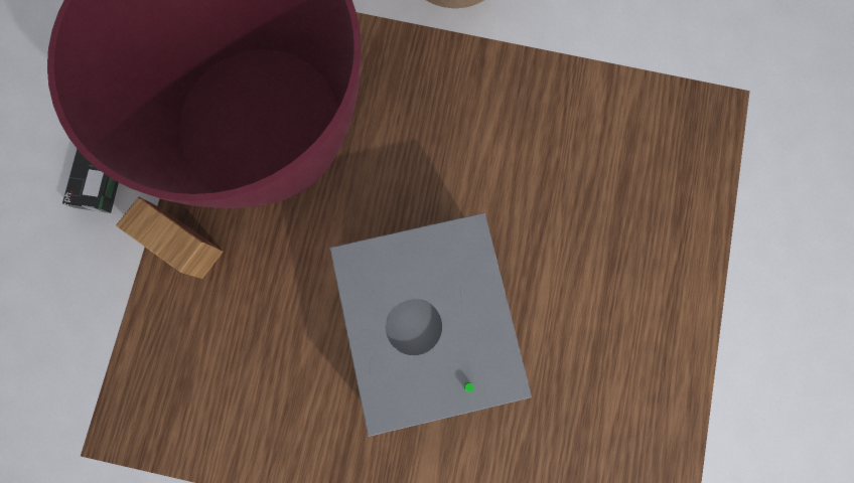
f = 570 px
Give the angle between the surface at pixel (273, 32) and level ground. 73°.
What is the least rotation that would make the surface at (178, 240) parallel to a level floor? 0°.
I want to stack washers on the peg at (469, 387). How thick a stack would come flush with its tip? 0.9 cm.
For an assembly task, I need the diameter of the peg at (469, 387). 0.5 cm.
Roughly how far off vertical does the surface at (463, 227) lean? 90°.
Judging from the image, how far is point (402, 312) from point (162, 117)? 23.6 cm.
